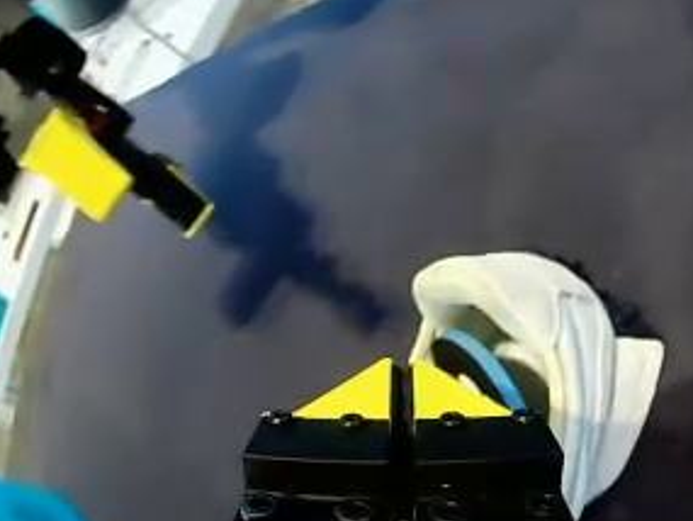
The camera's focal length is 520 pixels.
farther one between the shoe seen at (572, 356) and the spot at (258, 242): spot at (258, 242)
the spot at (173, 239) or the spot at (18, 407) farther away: spot at (18, 407)
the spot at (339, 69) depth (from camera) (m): 0.457
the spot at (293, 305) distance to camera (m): 0.382
